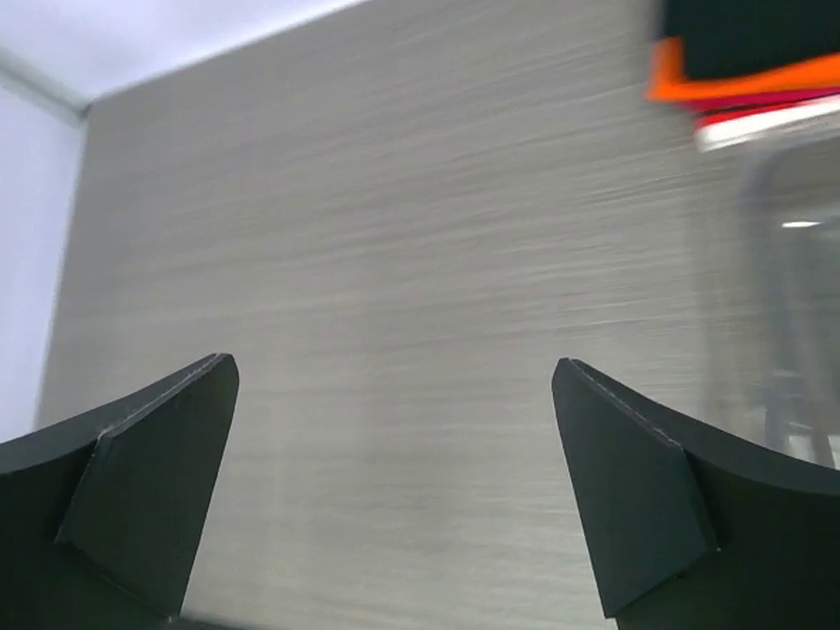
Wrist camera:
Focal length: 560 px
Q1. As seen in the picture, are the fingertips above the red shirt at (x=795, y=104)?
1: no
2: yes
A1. 1: no

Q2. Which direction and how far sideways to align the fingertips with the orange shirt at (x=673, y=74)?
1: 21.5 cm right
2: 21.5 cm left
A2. 1: 21.5 cm right

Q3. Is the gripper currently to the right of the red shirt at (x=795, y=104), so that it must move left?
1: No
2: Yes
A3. 1: No

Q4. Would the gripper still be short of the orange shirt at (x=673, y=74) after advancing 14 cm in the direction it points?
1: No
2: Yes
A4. 2: Yes

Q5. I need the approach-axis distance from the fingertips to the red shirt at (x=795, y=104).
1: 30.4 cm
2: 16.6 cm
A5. 1: 30.4 cm

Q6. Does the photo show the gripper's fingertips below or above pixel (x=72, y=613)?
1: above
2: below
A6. 1: above

